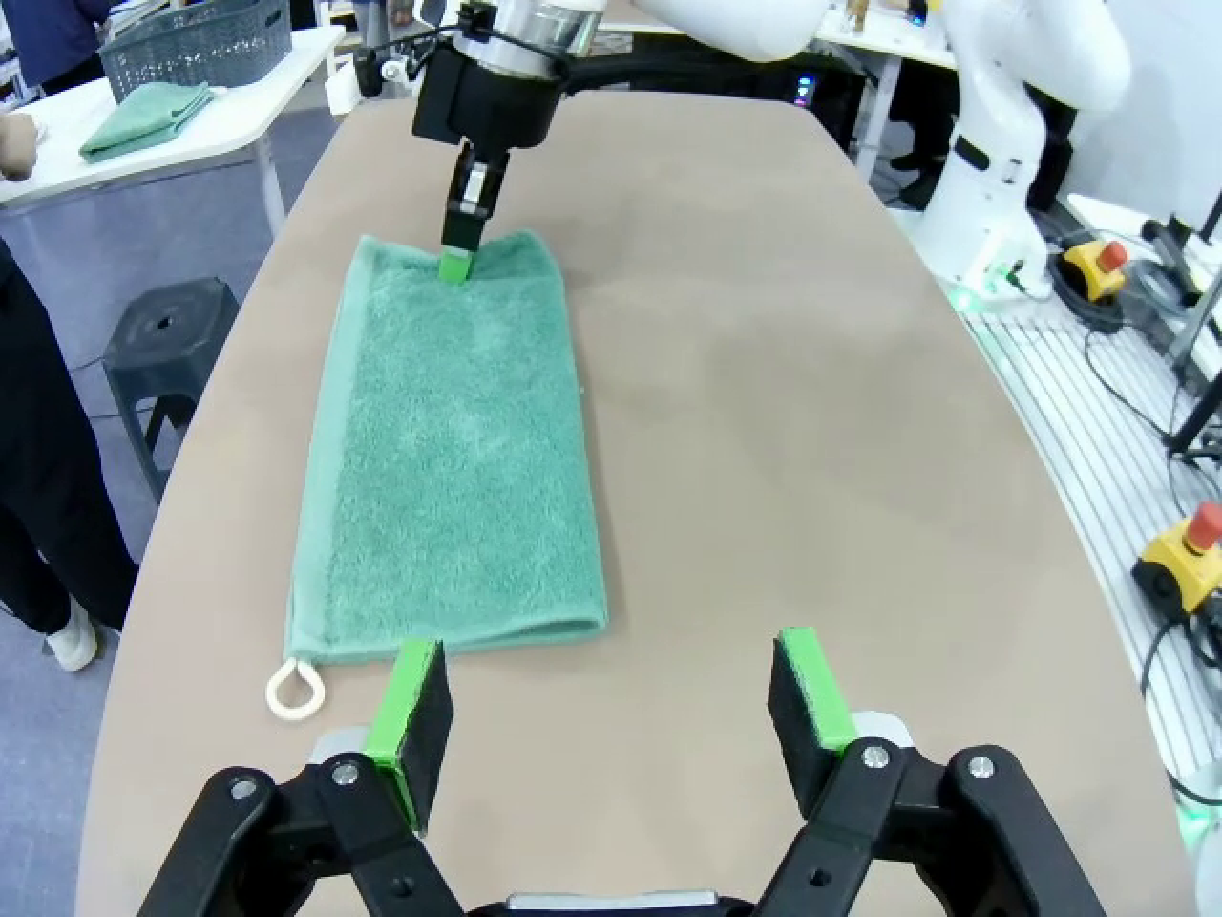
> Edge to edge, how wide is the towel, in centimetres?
About 17.0 cm
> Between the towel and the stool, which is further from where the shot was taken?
The stool
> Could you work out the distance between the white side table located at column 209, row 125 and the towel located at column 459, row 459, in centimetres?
About 77.5 cm
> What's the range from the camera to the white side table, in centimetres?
About 78.2 cm
